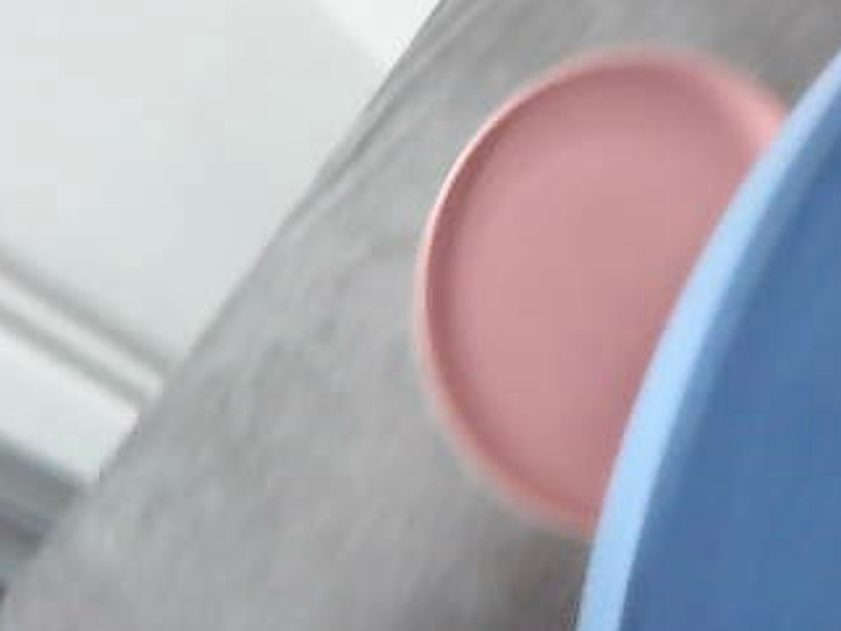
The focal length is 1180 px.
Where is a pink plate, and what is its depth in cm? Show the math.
Pixel: (580, 202)
Endpoints: (471, 458), (659, 51)
Size in pixels = √((659 − 471)² + (458 − 51)²) = 448 px
Physical size ≈ 17.7 cm
Depth = focal length × physical size / size in pixels = 1180 × 17.7 / 448 = 46.6 cm
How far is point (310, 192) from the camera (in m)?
0.928
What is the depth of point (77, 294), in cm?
153.5
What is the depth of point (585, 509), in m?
0.486
